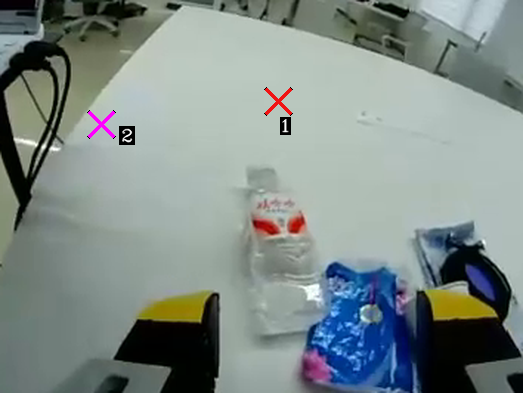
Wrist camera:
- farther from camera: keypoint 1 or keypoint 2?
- It's keypoint 1.
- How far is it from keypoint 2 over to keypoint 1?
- Roughly 30.6 centimeters in a straight line.
